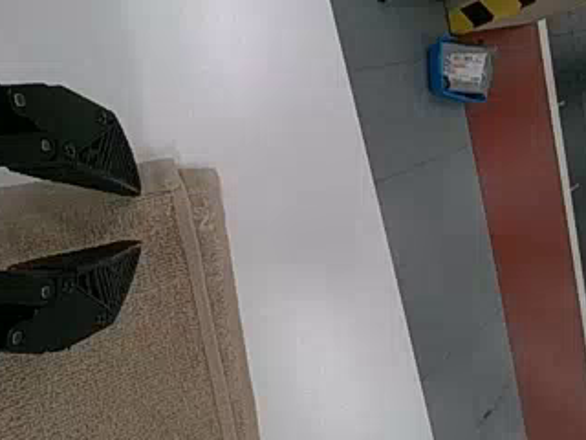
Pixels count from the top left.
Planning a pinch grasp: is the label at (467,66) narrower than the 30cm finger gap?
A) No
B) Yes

B)

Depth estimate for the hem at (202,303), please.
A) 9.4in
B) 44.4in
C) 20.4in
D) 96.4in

A)

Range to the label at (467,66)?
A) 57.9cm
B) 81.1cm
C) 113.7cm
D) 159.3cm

D)

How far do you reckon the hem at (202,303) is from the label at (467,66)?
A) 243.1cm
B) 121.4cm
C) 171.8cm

C)

